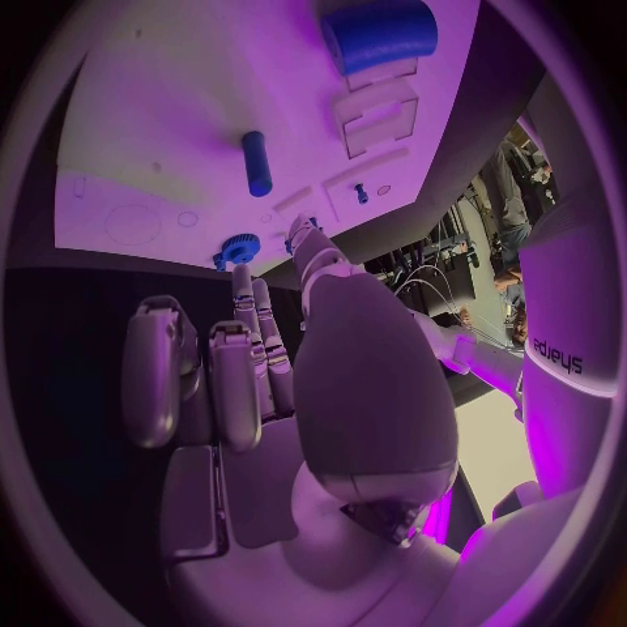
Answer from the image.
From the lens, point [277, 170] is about 6 in away.
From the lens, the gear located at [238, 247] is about 10 in away.
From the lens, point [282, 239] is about 12 in away.
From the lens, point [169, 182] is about 4 in away.
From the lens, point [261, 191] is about 4 in away.
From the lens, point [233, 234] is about 9 in away.
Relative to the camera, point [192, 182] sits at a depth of 5 in.
